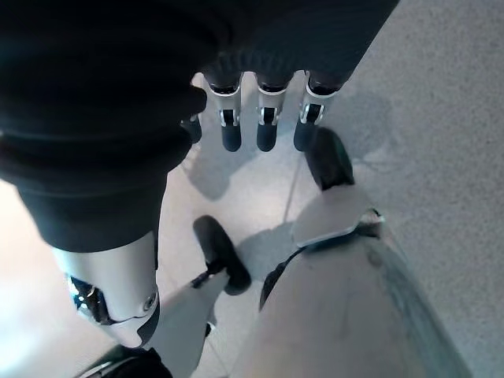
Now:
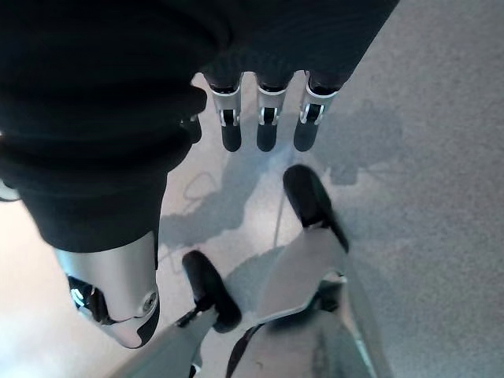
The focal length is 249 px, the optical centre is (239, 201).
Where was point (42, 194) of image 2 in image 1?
on the gripper
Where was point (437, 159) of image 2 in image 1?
[466, 125]
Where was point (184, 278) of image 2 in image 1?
[195, 242]
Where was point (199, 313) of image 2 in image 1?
[211, 275]
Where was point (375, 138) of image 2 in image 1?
[403, 101]
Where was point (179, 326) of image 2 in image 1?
[192, 287]
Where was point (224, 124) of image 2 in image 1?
on the gripper
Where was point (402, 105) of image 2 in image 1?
[435, 67]
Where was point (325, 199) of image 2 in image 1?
[347, 162]
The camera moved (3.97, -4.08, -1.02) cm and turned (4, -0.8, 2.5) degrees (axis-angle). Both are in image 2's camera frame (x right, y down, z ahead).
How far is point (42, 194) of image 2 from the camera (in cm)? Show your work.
In image 1: it moves with the camera, so can't triangulate
Depth by eye ≈ 6.4 cm
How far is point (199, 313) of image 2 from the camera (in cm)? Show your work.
In image 1: (211, 275)
Lens distortion: small
Corrected for the turn = (211, 275) rotated by (-4, 0.8, -2.5) degrees = (218, 295)
Disparity in x = 218 - 199 = 19 px
Pixels from centre = 218 - 239 = -21 px
Depth = (focal length * move right - pixels from centre * move ahead) / disparity = (249 * 3.97 - (-21) * (-1.02)) / 19 = (988.53 - 21.42) / 19 = 967.11 / 19 = 50.9 cm
